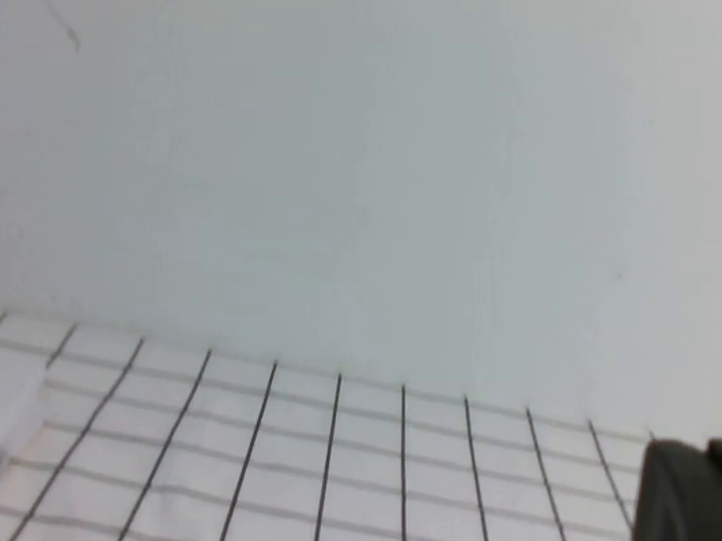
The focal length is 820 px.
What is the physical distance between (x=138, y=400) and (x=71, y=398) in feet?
0.129

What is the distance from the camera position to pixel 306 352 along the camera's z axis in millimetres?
605

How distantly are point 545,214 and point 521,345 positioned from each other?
0.342 feet

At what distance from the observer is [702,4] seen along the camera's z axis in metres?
0.491

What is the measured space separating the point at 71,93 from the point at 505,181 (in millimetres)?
286

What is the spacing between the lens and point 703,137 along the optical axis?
52.7 cm

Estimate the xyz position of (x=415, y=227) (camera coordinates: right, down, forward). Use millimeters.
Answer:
(37, -29, 562)

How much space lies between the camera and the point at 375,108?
52.8cm

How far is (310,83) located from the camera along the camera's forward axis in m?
0.523

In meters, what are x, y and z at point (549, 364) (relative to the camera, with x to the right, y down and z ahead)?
(0.139, 0.070, 0.605)

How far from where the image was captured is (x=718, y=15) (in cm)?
49.3

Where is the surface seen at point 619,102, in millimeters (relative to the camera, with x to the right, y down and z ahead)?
(162, -105, 519)

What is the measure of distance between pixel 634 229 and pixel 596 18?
14.4 cm

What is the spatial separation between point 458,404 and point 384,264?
0.120 metres

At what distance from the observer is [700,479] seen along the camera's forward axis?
10.0cm

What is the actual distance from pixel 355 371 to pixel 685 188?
0.262 meters

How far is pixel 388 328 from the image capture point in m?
0.597

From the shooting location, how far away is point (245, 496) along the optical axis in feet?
1.507
